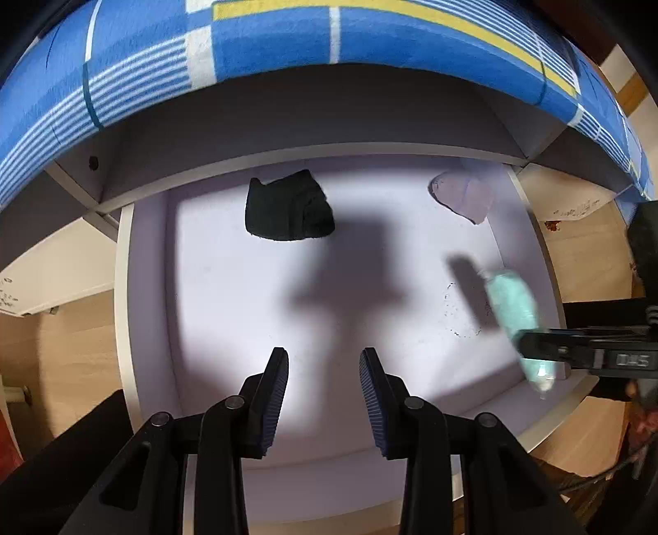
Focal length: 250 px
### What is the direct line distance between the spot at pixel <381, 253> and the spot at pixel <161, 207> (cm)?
My estimate is 25.5 centimetres.

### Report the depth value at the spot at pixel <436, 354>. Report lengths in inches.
9.3 inches, roughly.

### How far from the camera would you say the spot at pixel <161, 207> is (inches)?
About 9.3 inches from the camera.

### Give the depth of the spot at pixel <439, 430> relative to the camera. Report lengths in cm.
Depth: 6.1 centimetres.

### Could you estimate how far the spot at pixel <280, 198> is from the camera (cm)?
Roughly 21.4 centimetres from the viewpoint.

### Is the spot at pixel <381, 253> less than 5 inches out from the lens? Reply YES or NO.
NO.

